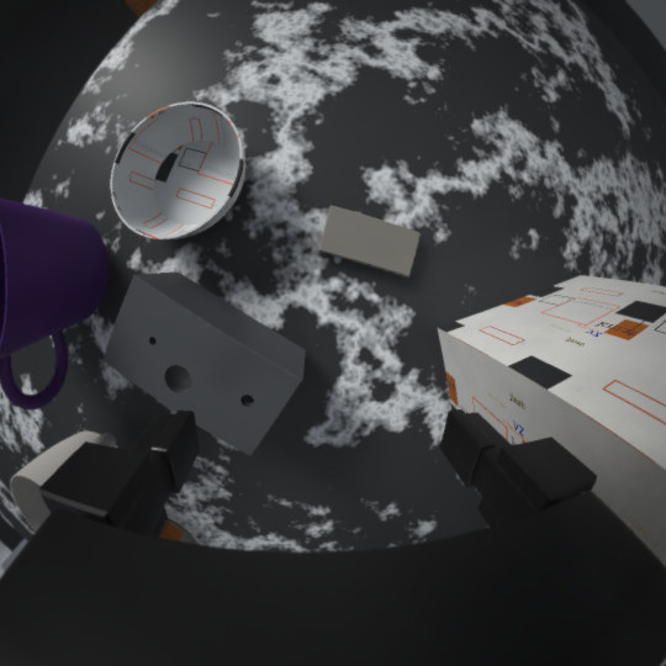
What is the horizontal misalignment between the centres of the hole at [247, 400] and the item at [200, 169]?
12.5 cm
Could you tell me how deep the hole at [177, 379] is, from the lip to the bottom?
0.5 cm
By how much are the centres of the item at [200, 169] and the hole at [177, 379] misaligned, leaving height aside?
10.9 cm
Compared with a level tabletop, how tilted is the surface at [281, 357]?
90 degrees
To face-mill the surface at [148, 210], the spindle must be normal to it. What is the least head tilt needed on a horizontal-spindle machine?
27 degrees
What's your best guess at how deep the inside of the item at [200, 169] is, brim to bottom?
3.3 cm
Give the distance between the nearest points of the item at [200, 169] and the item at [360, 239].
5.0 cm
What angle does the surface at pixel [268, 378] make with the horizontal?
0 degrees
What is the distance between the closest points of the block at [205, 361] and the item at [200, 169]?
1.9 cm
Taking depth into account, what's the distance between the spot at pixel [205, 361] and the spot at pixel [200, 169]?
11.8 cm
